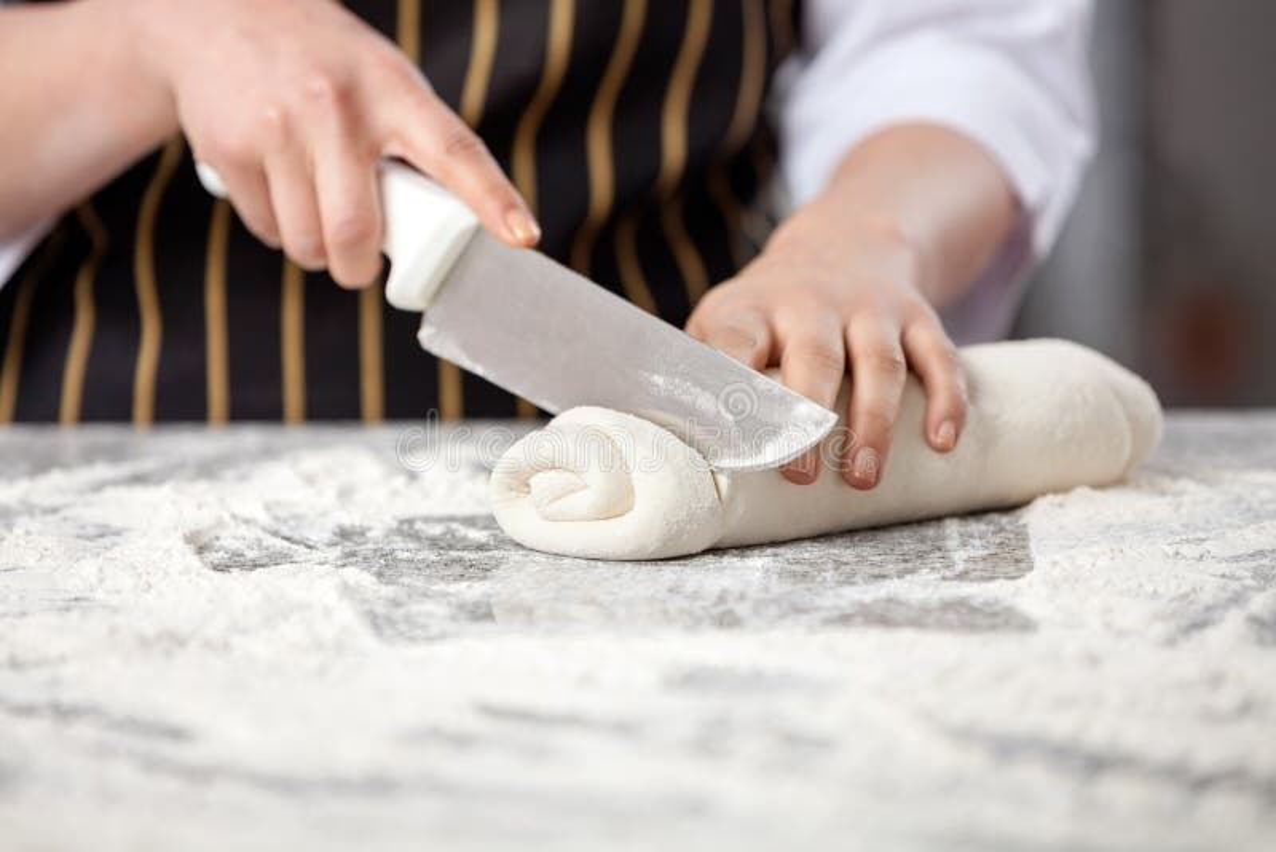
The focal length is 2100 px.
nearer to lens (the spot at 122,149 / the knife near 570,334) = knife near 570,334
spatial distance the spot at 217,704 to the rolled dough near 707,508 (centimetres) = 24.8
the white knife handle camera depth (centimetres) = 96.1
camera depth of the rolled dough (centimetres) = 90.0
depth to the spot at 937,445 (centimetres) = 95.0
